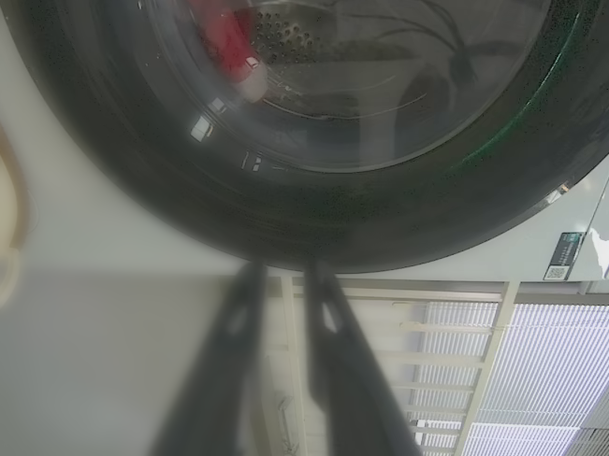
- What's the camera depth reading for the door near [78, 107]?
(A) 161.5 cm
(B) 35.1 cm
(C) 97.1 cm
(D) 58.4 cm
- (B) 35.1 cm
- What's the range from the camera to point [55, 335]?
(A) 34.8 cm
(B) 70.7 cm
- (B) 70.7 cm
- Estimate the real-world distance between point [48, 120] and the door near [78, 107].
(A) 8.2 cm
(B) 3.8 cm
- (A) 8.2 cm
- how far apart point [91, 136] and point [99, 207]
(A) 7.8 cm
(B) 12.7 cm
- (B) 12.7 cm
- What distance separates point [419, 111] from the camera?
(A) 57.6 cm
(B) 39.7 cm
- (B) 39.7 cm
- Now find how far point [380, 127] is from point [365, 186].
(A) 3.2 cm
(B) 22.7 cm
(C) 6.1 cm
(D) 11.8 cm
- (C) 6.1 cm
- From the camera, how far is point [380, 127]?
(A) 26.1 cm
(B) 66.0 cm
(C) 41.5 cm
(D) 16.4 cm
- (C) 41.5 cm
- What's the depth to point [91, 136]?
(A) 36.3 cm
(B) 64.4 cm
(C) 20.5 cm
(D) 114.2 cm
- (A) 36.3 cm
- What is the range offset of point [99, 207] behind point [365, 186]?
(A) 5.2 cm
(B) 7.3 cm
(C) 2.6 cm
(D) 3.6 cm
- (B) 7.3 cm
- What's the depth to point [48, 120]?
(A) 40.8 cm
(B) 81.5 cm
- (A) 40.8 cm
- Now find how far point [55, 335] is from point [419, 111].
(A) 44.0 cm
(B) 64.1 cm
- (B) 64.1 cm
